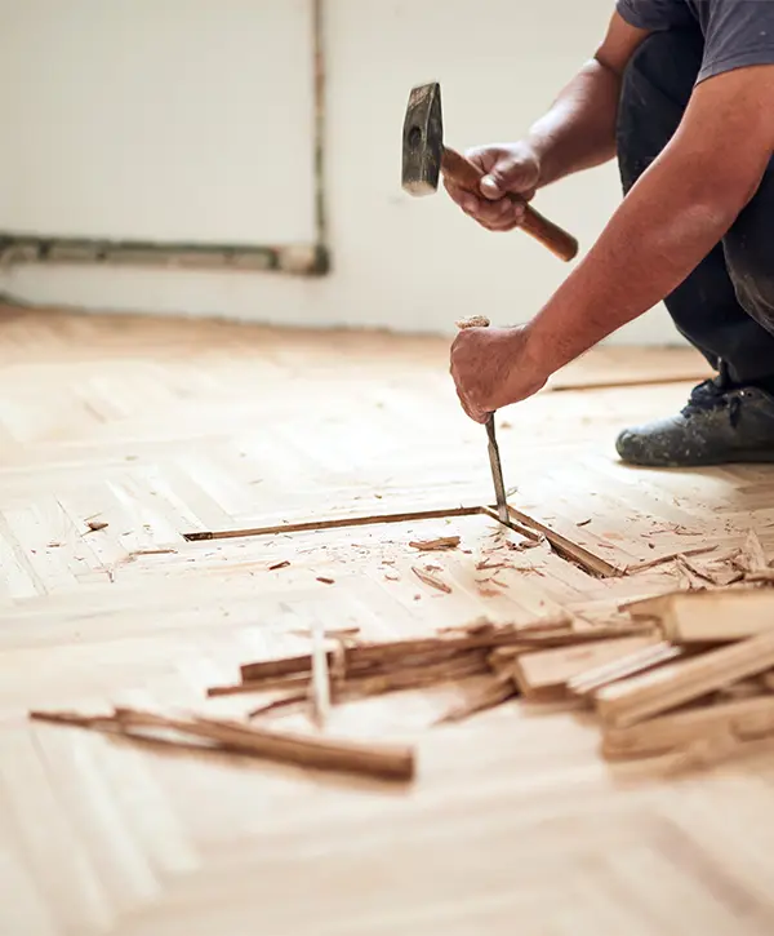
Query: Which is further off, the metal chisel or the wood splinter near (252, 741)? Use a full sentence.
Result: Of the metal chisel and the wood splinter near (252, 741), the one with the larger depth is the metal chisel.
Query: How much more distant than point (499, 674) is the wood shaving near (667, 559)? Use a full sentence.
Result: The depth gap between point (499, 674) and the farther wood shaving near (667, 559) is 0.3 m.
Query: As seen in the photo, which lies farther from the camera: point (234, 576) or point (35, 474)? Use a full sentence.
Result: In terms of distance to the camera, between point (234, 576) and point (35, 474) the larger belongs to point (35, 474).
